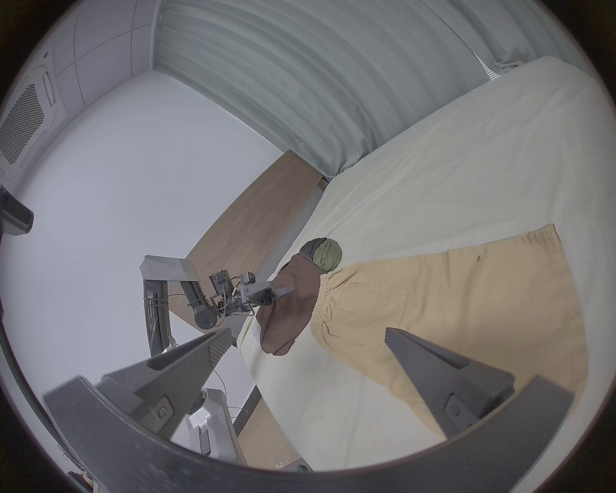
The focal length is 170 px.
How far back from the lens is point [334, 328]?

That's 31.2 cm.

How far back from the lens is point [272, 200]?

That's 117.2 cm.

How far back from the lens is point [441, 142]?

That's 43.7 cm.

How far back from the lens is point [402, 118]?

That's 79.9 cm.

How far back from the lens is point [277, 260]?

That's 110.9 cm.

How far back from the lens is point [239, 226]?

That's 102.2 cm.

